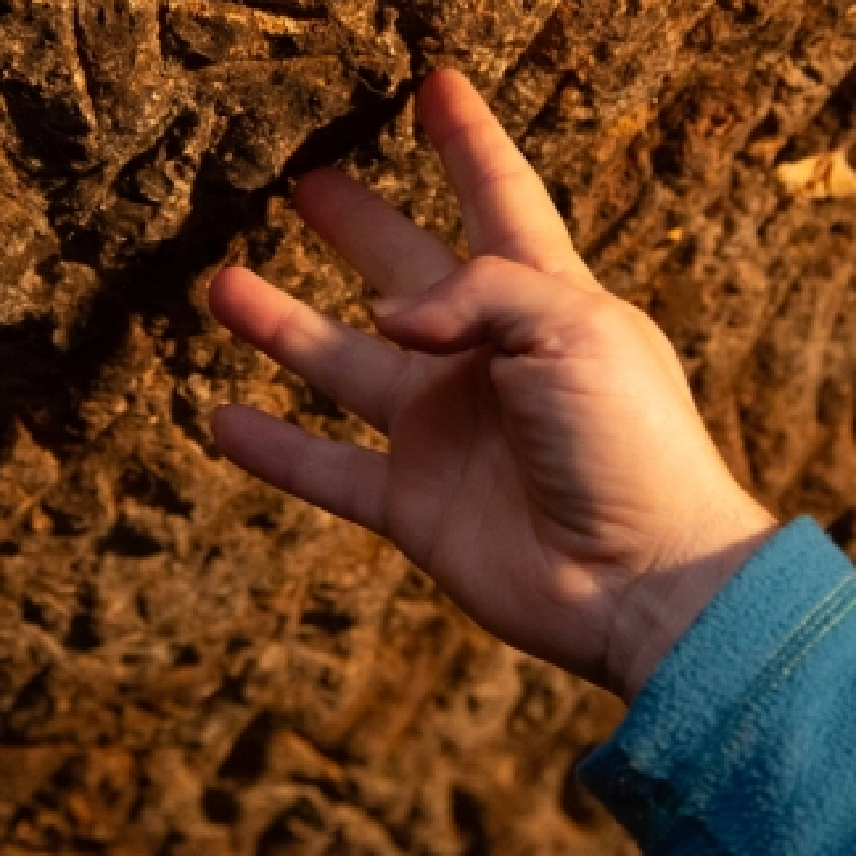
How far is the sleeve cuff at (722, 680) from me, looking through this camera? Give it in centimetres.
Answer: 64.7 centimetres.
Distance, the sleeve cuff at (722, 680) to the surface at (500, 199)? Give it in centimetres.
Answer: 15.7 centimetres.
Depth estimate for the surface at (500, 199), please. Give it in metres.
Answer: 0.685 metres.
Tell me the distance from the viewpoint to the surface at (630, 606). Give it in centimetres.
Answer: 67.4 centimetres.
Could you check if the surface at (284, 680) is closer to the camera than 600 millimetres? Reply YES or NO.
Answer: NO.
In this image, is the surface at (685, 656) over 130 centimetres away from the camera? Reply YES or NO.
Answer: NO.
